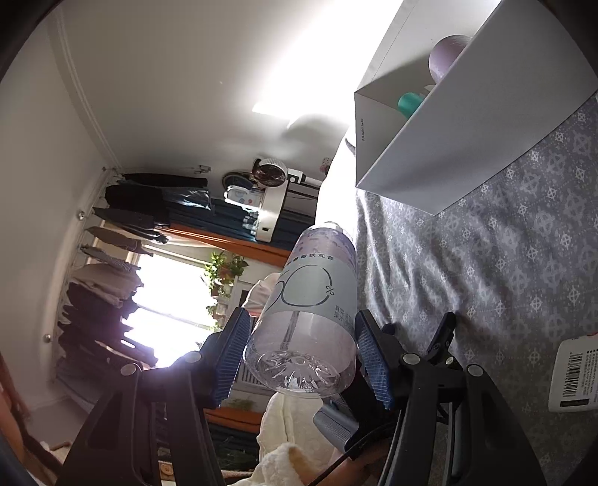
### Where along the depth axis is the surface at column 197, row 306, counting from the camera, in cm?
Its depth is about 281 centimetres.

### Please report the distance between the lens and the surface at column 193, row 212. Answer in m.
The surface at column 193, row 212 sits about 2.45 metres away.

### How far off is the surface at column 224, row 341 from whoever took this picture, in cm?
Maybe 9 centimetres.

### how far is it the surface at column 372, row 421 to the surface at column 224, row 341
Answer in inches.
Looks like 5 inches.

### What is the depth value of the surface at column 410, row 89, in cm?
About 28 centimetres from the camera.

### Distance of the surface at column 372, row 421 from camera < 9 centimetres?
no

